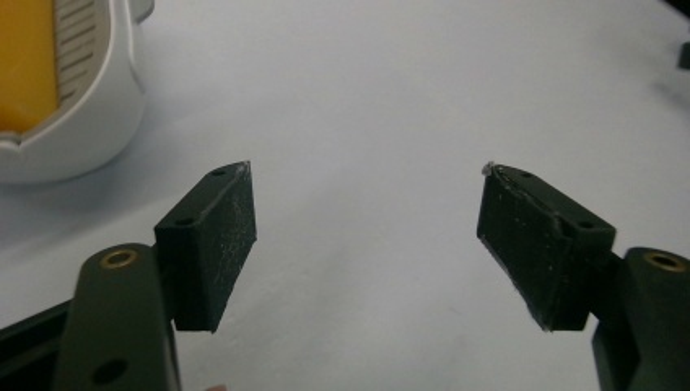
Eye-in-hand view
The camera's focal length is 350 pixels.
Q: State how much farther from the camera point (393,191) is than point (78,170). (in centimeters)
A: 6 cm
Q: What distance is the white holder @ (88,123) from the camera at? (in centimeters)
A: 13 cm
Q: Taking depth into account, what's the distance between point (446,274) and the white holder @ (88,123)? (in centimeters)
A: 17 cm
